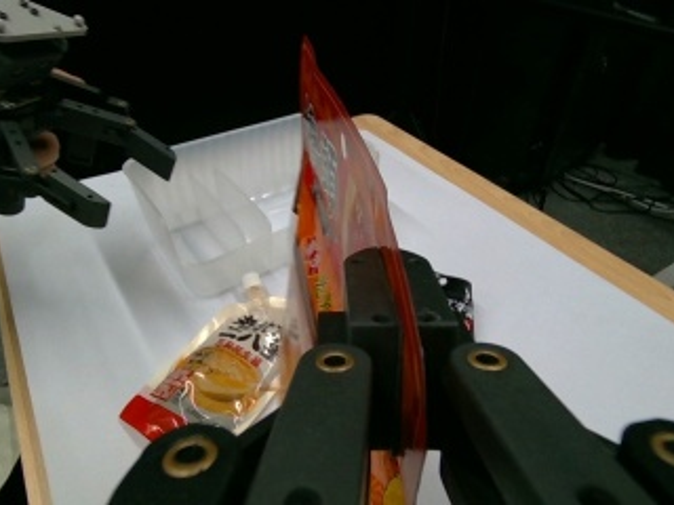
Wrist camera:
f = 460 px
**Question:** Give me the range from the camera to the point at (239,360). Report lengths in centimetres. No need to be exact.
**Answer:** Depth: 36 cm.

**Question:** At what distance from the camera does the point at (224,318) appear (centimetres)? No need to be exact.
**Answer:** Roughly 41 cm from the viewpoint.

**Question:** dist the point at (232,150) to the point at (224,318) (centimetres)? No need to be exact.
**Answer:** About 20 cm.

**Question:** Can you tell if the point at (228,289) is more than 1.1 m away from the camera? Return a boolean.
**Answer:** false

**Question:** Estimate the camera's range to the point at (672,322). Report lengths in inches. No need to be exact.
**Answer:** That's 17 in.

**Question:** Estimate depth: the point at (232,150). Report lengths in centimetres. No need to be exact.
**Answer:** Its depth is about 51 cm.

